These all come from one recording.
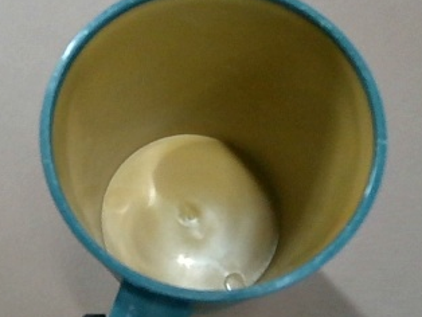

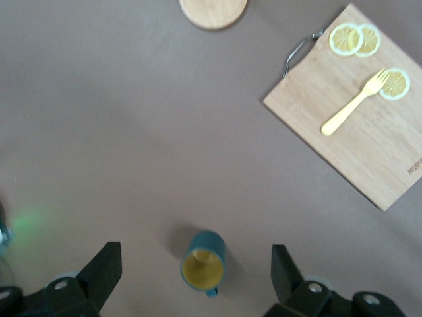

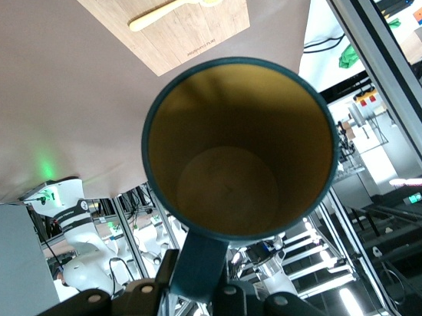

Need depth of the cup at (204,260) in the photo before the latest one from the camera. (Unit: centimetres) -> 55.4
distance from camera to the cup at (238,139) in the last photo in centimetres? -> 18.1
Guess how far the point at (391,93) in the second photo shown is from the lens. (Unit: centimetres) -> 47.9
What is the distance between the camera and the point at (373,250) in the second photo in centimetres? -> 53.0
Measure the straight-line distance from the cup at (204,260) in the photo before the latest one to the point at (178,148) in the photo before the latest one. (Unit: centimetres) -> 24.9
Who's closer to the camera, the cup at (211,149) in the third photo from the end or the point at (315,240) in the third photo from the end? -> point at (315,240) in the third photo from the end
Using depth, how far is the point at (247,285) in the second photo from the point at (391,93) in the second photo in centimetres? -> 48.6
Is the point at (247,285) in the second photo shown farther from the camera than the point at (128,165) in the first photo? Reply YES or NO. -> YES
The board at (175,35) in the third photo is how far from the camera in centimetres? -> 58.7
